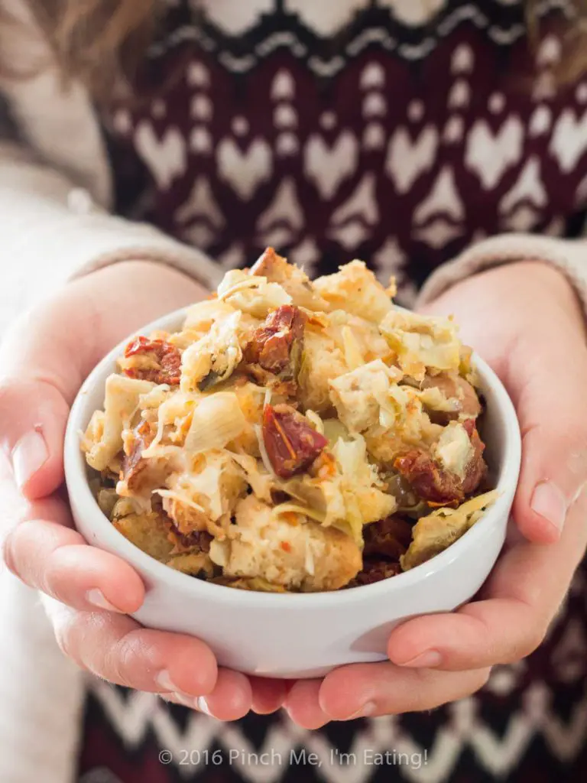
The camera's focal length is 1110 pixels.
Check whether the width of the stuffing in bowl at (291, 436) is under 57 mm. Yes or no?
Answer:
No
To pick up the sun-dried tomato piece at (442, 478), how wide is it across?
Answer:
21 mm
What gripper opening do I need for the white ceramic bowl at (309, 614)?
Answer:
106 mm
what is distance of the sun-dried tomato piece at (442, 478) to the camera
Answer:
295 mm
